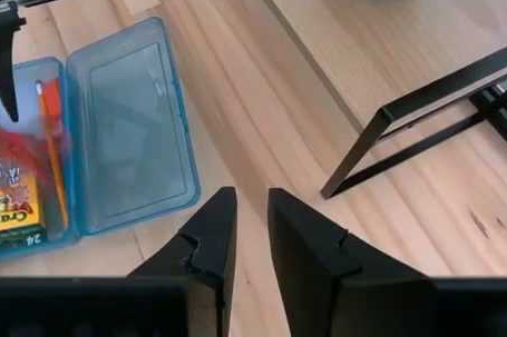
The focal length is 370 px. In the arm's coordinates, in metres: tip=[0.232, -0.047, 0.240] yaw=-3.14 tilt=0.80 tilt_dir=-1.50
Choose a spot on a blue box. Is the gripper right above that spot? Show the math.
Blue box: pixel (136, 131)
Where the gripper would land: (251, 275)
Offset right in the picture ≈ -0.124 m
Offset up in the picture ≈ 0.150 m
Picture right, in the arm's axes = (cos(yaw), sin(yaw)) = (cos(-3.14), sin(-3.14)) = (-1.000, -0.002)
Picture up, in the arm's axes = (-sin(yaw), cos(yaw)) = (0.002, -1.000)
Move = offset right × picture right + offset up × picture up = -0.124 × (-1.000, -0.002) + 0.150 × (0.002, -1.000) = (0.124, -0.150) m
New position = tip + move = (0.232, -0.047) + (0.124, -0.150) = (0.356, -0.197) m
Distance to move = √(0.124² + (-0.150)²) = 0.195 m
Lined up (within 0.02 m)? 0.195 ≥ 0.02, so no
